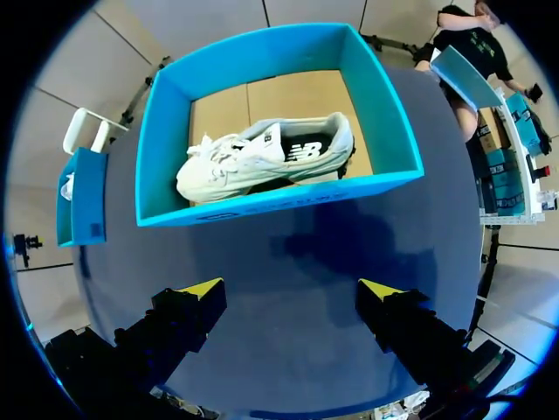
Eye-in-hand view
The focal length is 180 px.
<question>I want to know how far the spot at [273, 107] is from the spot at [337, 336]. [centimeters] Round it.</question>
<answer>47 centimeters</answer>
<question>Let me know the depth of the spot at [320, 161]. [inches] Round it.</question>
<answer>9 inches</answer>
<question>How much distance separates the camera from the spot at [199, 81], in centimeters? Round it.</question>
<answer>28 centimeters</answer>
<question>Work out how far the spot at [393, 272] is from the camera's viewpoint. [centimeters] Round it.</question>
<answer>30 centimeters</answer>
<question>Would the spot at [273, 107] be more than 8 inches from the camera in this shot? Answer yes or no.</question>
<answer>Yes</answer>
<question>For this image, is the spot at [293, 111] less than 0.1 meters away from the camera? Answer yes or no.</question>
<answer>No</answer>
